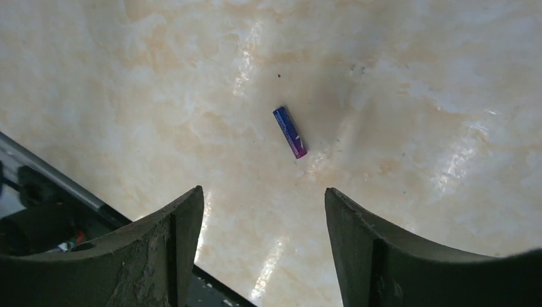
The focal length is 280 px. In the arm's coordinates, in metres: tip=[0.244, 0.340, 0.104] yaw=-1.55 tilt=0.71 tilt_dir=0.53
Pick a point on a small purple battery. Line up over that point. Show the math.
Small purple battery: pixel (281, 114)
Going straight down, the gripper lands at: (305, 156)
Error right in the image: about -0.021 m
Error up in the image: about 0.032 m
Image right, in the arm's axes = (cos(yaw), sin(yaw)) = (cos(-1.55), sin(-1.55)) = (0.021, -1.000)
Image up, in the arm's axes = (-sin(yaw), cos(yaw)) = (1.000, 0.021)
Move = error right * image right + error up * image up = -0.021 * (0.021, -1.000) + 0.032 * (1.000, 0.021) = (0.032, 0.022) m
Target = tip + move = (0.244, 0.340) + (0.032, 0.022) = (0.276, 0.362) m
Distance to move = sqrt(0.032^2 + 0.022^2) = 0.039 m
Lined up before the move (within 0.02 m)? 0.039 >= 0.02, so no
